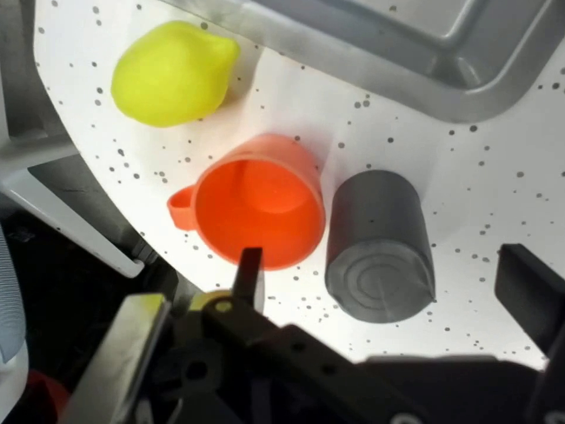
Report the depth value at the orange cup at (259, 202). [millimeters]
About 221 mm
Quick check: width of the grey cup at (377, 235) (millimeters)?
About 40 mm
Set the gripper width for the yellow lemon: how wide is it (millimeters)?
About 42 mm
